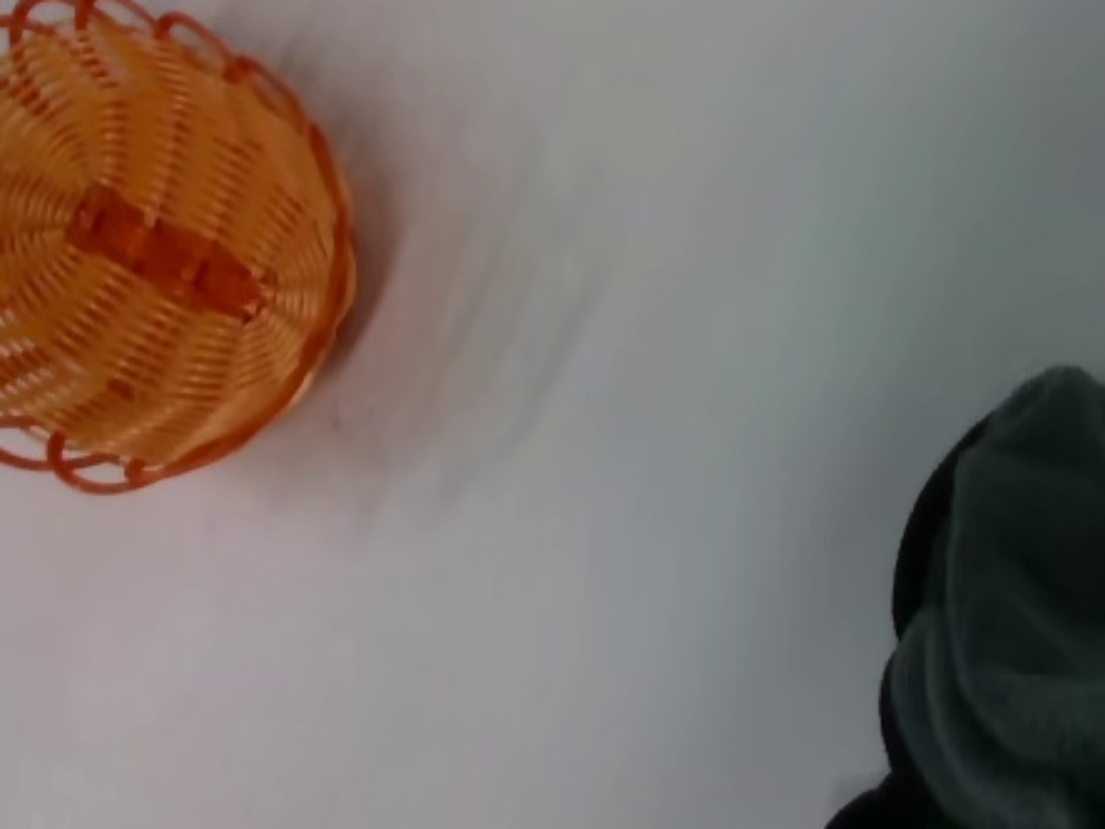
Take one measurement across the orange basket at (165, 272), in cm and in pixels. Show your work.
True span ≈ 12.7 cm
Edges: (164, 16), (164, 476)
Apparent span = 476 − 16 = 460 px
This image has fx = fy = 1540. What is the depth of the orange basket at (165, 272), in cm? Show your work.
Distance = focal length × true span ÷ apparent span = 1540 × 12.7 ÷ 460 = 42.5 cm
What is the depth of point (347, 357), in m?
0.425
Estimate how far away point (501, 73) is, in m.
0.418
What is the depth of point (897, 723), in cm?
38.0
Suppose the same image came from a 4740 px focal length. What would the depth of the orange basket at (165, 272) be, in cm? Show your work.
Distance = focal length × true span ÷ apparent span = 4740 × 12.7 ÷ 460 = 130.9 cm
